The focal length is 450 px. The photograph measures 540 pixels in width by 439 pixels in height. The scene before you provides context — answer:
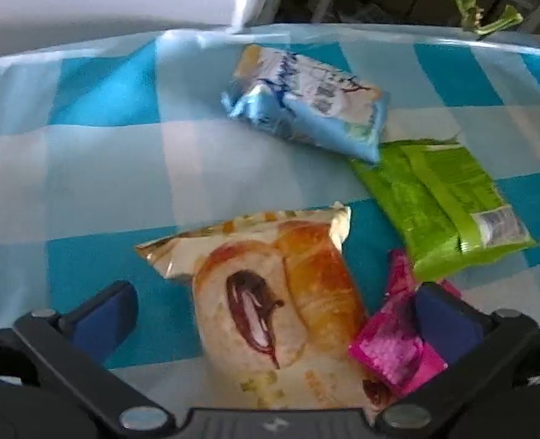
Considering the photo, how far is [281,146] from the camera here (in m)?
0.21

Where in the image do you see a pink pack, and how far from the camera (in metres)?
(394, 342), 0.128 metres

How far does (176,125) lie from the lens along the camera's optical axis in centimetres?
20.6

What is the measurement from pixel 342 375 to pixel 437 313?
3.2 centimetres

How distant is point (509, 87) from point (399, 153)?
147 mm

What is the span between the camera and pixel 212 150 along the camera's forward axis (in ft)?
0.67

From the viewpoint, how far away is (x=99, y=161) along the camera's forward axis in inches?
7.43

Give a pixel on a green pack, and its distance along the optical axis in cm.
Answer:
[443,209], 17.9 cm

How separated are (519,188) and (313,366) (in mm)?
183

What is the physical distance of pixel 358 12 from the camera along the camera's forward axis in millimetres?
610

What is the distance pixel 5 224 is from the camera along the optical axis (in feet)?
0.54

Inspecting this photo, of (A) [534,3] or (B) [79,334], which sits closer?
(B) [79,334]

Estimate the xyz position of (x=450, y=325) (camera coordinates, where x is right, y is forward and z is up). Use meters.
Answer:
(0.048, 0.112, -0.029)

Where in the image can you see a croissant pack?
(280, 306)

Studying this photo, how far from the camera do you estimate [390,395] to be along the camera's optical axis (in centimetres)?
12.3

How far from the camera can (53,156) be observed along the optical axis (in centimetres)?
18.5

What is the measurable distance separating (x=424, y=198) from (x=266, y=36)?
0.429 ft

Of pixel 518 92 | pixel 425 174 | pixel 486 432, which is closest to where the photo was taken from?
pixel 486 432

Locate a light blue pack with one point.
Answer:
(308, 111)

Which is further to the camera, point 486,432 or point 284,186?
point 284,186

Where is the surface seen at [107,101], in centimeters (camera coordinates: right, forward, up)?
(-8.0, 20.3, 5.6)
